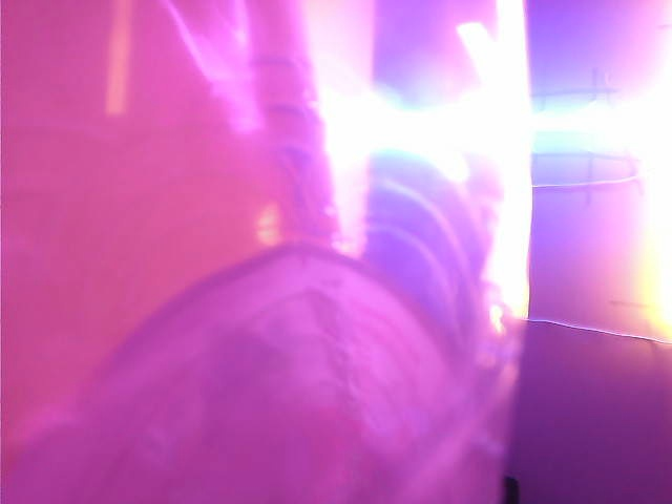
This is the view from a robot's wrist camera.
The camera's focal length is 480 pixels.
(1) How far back from the lens is the spot at 579,210 (inches)? Return JSON.
Solution: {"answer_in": 46.6}
(2) distance camera the spot at 587,200
In inches, please. Return JSON.
Solution: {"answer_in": 46.6}
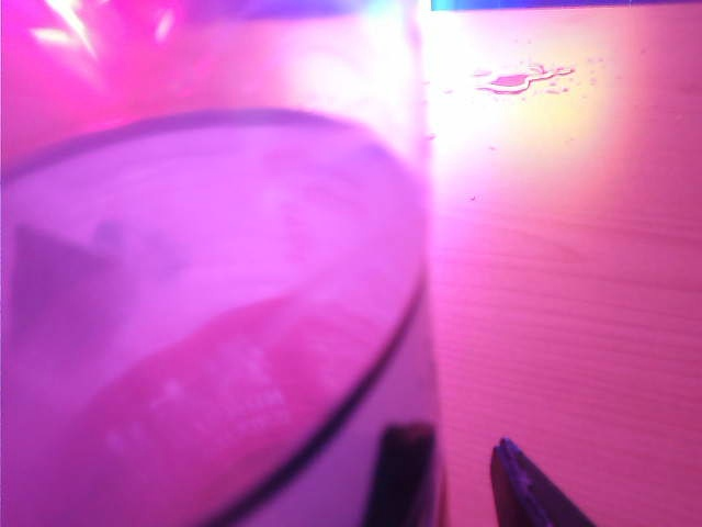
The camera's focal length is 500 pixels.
(3) How far back from the lens is the spot at 484,406 (inches)? Return JSON.
Solution: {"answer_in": 6.9}
(4) distance camera the spot at 494,277
In inches, please. Return JSON.
Solution: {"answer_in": 8.7}
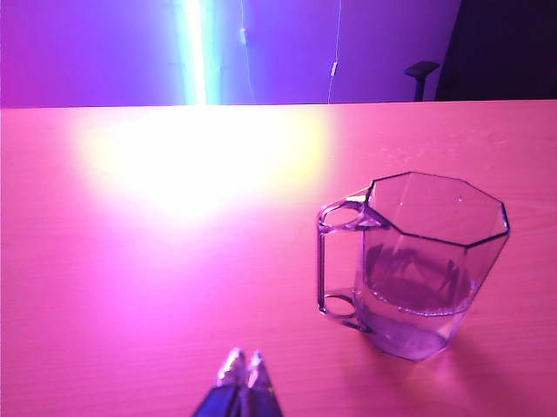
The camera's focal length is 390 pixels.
(5) How far back from the lens is the spot at 219,363 (inches)? Return JSON.
Solution: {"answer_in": 10.1}
(6) distance camera the spot at 21,49
In inches, please. Return JSON.
Solution: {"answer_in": 61.0}
